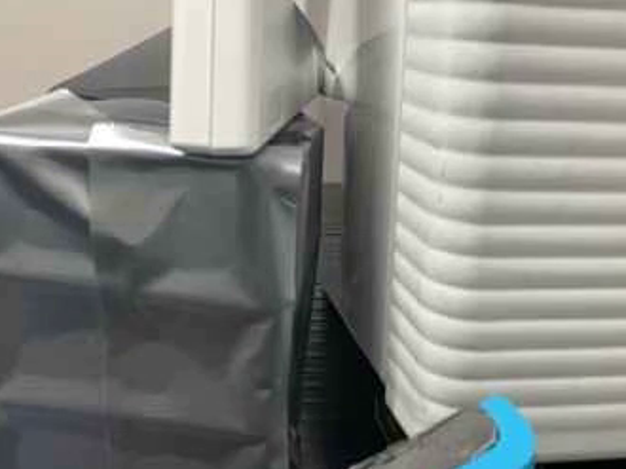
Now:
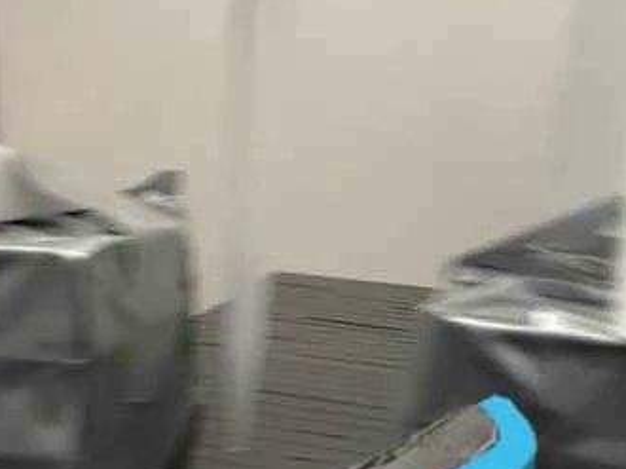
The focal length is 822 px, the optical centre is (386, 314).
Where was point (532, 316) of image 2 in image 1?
[85, 131]
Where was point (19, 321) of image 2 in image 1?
out of view
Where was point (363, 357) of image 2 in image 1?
hidden
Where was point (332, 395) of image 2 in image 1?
hidden
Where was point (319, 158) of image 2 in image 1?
[39, 39]
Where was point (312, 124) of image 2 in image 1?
out of view
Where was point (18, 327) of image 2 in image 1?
out of view
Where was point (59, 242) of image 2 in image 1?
out of view
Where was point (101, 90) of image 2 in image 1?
out of view
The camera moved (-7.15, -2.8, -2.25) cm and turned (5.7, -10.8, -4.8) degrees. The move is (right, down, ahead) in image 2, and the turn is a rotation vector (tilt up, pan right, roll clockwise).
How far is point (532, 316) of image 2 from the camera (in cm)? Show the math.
In image 1: (85, 131)
Lens distortion: small
Corrected for the turn = (85, 131) rotated by (-5.7, 10.8, 4.8) degrees = (267, 205)
Parallax in x = 267 - 532 = -265 px
Pixels from centre = 267 - 386 = -119 px
Depth = (focal length * move right - pixels from centre * move ahead) / parallax = (822 * (-7.15) - (-119) * (-2.25)) / (-265) = (-5877.3 - 267.75) / (-265) = -6145.05 / (-265) = 23.2 cm
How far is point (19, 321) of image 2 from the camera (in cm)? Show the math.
In image 1: out of view, so can't triangulate
Estimated depth ≈ 29.4 cm
